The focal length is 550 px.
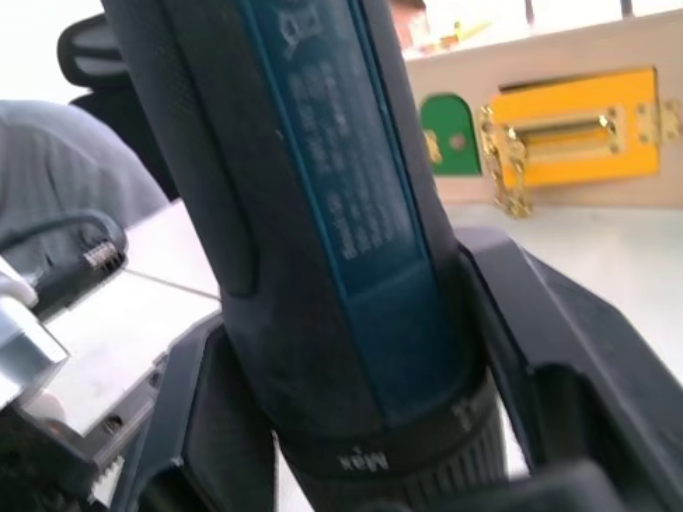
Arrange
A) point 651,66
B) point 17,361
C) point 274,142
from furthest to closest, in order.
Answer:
point 651,66 > point 17,361 > point 274,142

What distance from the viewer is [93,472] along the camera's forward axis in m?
0.124

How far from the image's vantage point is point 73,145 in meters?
0.793

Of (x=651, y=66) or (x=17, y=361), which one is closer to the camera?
(x=17, y=361)

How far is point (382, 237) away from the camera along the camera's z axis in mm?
66

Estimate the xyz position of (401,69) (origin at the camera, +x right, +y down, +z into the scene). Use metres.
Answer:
(0.007, -0.022, 0.066)

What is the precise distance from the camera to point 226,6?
56 mm

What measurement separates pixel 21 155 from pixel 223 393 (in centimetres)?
86.7

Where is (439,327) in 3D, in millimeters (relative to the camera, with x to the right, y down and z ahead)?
(13, 9, 72)

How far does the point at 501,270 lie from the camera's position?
0.071m

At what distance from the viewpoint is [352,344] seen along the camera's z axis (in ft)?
0.220

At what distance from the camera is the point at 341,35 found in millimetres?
61

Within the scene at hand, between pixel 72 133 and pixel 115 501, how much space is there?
2.820ft

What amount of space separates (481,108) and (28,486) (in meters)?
0.373

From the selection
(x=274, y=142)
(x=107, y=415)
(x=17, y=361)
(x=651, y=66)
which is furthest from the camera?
(x=651, y=66)

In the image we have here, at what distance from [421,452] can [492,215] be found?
0.375m

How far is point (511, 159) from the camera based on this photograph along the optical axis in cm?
39.8

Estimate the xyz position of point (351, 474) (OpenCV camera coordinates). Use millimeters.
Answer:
(1, 31, 76)

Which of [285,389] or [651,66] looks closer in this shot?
[285,389]

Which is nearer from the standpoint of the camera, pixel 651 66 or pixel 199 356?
pixel 199 356

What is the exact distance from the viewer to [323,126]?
61 millimetres

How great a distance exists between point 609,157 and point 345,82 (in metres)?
0.356

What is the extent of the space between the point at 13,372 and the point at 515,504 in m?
0.088
